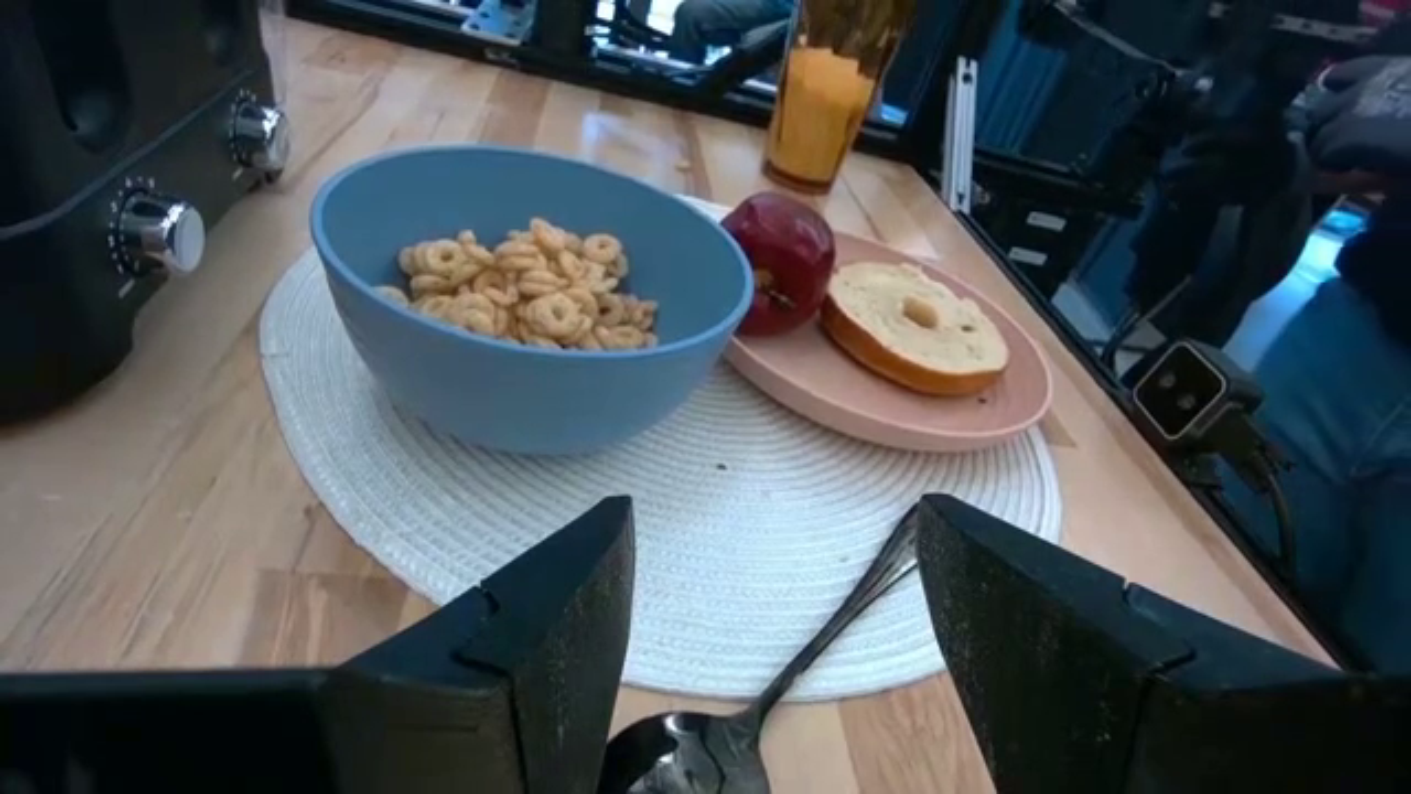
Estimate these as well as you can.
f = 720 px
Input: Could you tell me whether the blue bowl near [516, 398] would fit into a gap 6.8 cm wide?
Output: Nope.
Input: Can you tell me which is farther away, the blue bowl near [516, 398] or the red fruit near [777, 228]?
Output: The red fruit.
